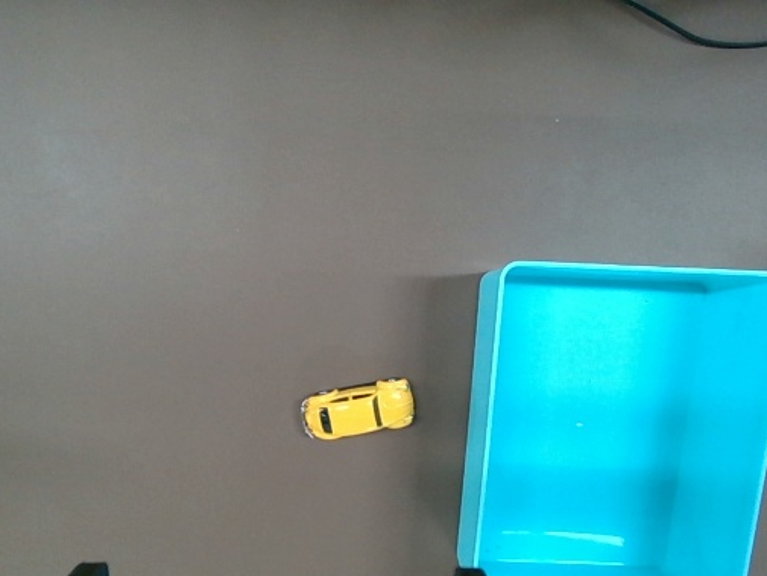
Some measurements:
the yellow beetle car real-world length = 0.106 m
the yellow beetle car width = 0.046 m
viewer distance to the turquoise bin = 0.583 m
